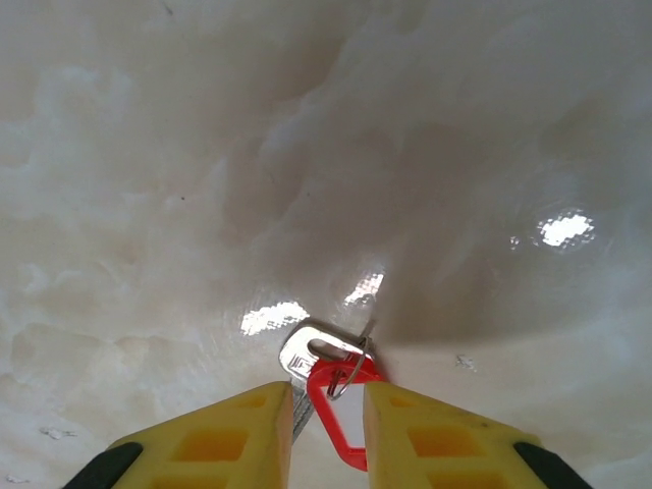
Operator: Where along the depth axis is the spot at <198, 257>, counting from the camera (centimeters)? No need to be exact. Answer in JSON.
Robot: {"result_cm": 10}
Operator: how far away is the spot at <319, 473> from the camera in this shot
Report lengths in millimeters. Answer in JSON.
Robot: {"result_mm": 135}
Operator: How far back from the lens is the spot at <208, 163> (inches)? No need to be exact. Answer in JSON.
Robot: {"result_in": 3}
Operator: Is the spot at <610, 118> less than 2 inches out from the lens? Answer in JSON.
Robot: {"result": false}
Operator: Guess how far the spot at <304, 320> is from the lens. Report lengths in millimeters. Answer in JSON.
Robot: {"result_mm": 105}
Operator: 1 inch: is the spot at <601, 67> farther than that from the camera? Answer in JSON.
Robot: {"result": true}
